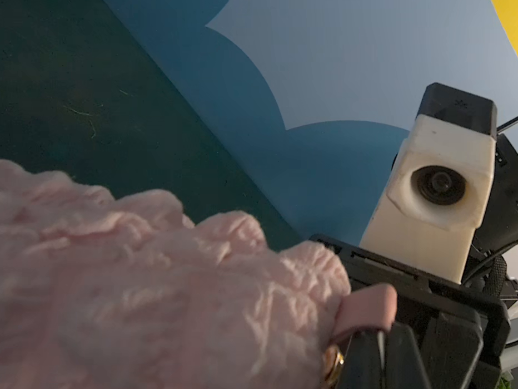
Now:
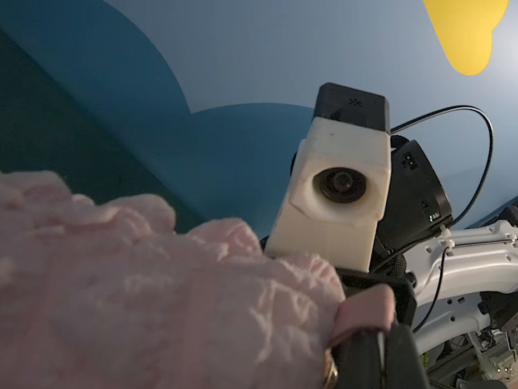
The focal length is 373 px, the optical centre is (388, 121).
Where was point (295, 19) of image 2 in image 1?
[376, 42]
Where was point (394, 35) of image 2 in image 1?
[470, 52]
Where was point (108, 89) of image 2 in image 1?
[225, 109]
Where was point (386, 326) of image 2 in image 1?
on the gripper
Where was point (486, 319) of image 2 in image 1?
out of view
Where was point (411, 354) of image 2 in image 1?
on the gripper
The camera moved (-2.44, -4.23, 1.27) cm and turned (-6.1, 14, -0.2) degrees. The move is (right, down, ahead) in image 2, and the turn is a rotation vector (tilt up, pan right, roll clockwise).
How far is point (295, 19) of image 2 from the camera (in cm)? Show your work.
Same point in image 1: (376, 42)
Lens distortion: small, but non-square pixels can throw off triangulation
Depth: about 56.7 cm
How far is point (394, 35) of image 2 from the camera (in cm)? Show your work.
Same point in image 1: (470, 52)
Lens distortion: small, but non-square pixels can throw off triangulation
Depth: about 61.0 cm
